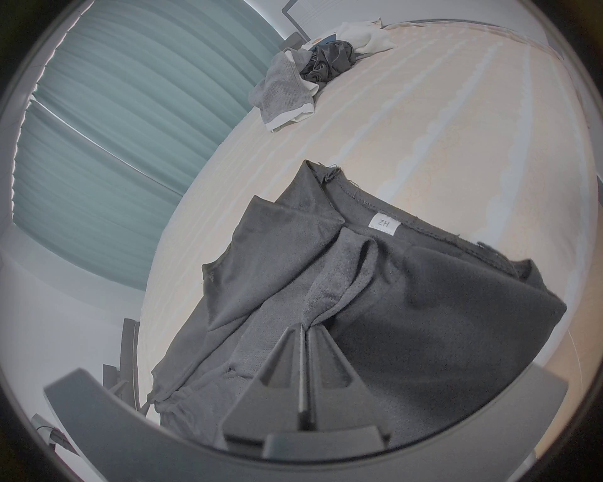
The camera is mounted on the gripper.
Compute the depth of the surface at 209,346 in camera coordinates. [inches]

I'd say 5.9 inches.

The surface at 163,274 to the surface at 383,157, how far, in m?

About 0.733 metres, straight-line.

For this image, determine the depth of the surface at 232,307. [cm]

I'd say 14.0 centimetres.

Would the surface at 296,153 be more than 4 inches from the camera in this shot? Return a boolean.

true

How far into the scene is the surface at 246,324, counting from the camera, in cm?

About 13.7 centimetres from the camera.

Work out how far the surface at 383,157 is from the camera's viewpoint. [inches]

Close to 5.1 inches.

